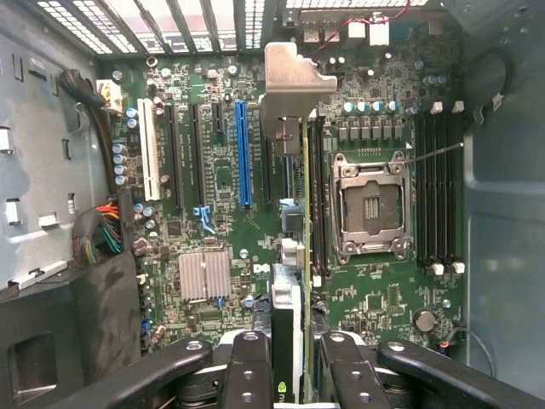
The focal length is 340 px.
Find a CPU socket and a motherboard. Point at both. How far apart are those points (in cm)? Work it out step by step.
CPU socket: pixel (370, 193), depth ≈ 31.0 cm
Motherboard: pixel (213, 187), depth ≈ 30.3 cm
Offset in the image plane ≈ 14.4 cm
Depth offset = 31.0 - 30.3 = 0.7 cm
Straight-line distance = sqrt(offset in the image plane^2 + depth offset^2) = sqrt(14.4^2 + 0.7^2) = 14.4 cm
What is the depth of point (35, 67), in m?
0.206
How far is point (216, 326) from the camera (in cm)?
31.4
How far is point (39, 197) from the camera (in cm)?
20.3
